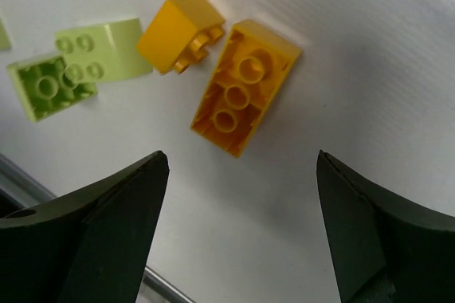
Based on the image, is the orange-yellow studded plastic lego located at (256, 62) more than 2 cm across?
Yes

What is the camera-frame offset (left/right, up/down, forward/back) of the orange-yellow studded plastic lego located at (256, 62) relative to the green brick located at (46, 92)?
Right: 12.3 cm; up: 1.0 cm; back: 3.7 cm

